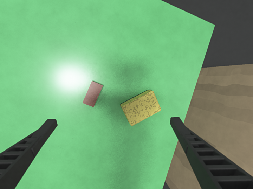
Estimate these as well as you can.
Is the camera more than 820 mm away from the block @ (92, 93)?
No

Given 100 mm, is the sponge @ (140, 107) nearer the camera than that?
No

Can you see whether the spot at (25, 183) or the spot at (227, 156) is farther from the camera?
The spot at (227, 156)

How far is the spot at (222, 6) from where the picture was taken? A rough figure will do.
1134 mm

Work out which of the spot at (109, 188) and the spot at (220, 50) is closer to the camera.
The spot at (109, 188)

